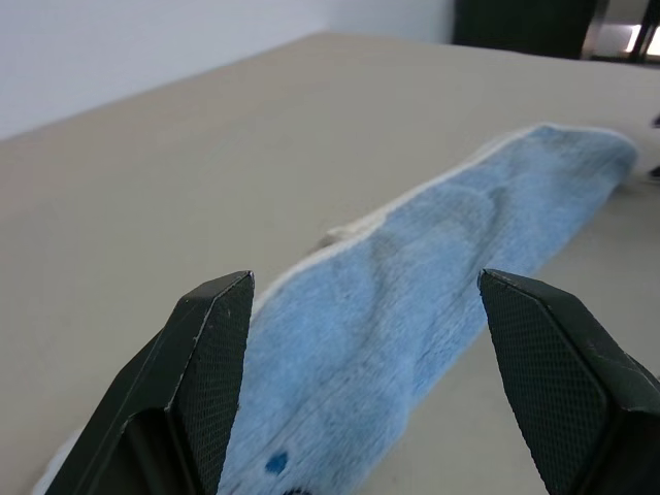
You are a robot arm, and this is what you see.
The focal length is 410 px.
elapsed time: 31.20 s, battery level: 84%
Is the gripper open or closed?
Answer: open
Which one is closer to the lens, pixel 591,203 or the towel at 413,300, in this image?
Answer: The towel at 413,300.
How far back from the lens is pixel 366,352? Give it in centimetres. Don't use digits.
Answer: Eighteen centimetres.
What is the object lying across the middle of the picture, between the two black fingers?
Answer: a blue towel
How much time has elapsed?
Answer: 31.20 s
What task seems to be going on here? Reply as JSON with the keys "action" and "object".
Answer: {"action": "picking up or folding", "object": "blue cloth"}
